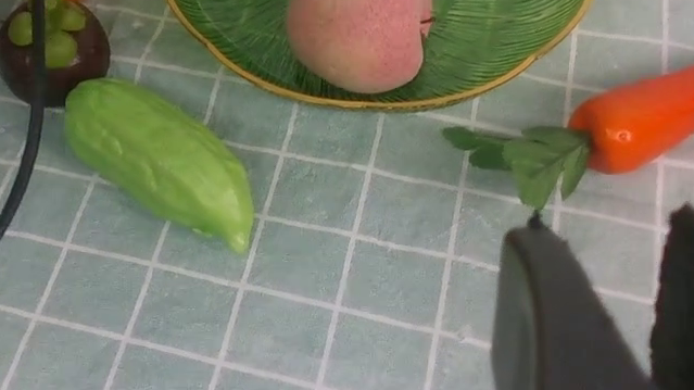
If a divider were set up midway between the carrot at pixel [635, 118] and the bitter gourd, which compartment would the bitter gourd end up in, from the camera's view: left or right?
left
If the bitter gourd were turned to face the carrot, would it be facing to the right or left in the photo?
right
